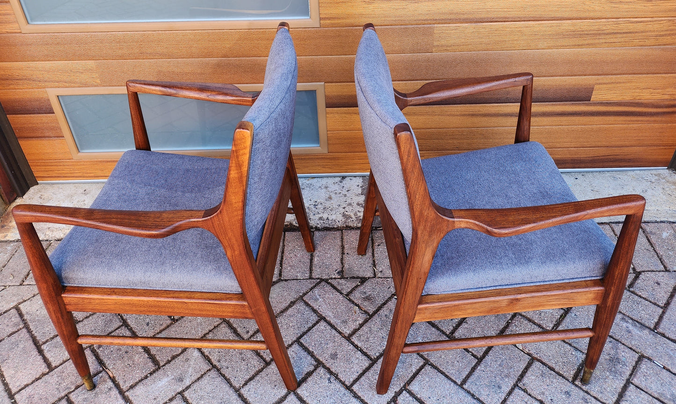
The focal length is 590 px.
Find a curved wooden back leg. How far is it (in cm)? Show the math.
Position in the image: (243, 250)
Edges: (235, 131), (289, 388)
Apparent span = sqrt((289 - 235)^2 + (388 - 131)^2) = 263 px
Physical span ≈ 53.2 cm
Distance = focal length * physical span / apparent span = 590 * 53.2 / 263 = 119.3 cm
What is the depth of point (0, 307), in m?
1.74
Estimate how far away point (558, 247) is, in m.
1.29
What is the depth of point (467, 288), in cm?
126.7
